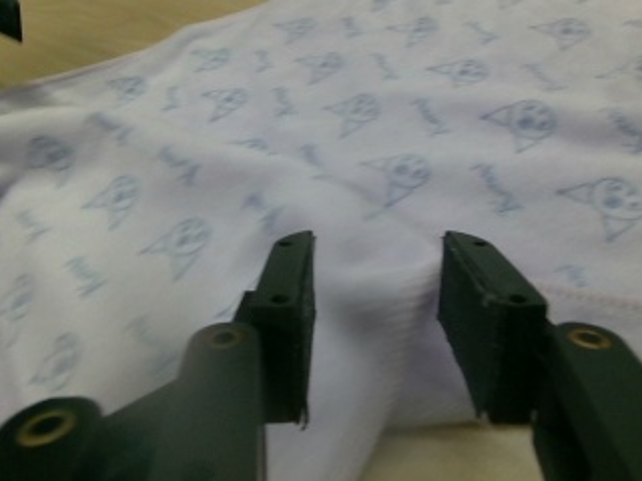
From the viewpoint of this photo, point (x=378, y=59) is 24.2 centimetres away.
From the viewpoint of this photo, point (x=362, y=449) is 11.0 centimetres away.
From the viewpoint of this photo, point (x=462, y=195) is 17.3 centimetres away.
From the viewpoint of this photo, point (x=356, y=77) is 23.6 centimetres away.
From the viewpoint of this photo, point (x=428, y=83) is 21.9 centimetres away.
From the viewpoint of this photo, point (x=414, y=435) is 12.3 centimetres away.
